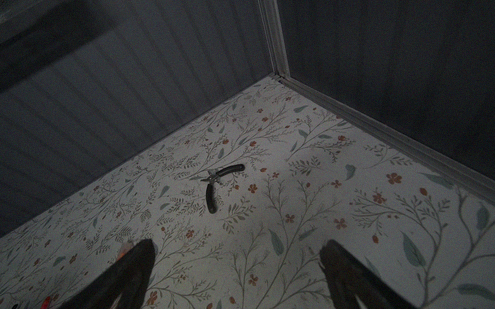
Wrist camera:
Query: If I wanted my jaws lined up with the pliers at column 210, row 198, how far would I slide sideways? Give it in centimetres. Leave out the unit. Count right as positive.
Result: -4.8
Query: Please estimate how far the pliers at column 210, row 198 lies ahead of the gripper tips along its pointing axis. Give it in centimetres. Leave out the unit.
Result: 18.2
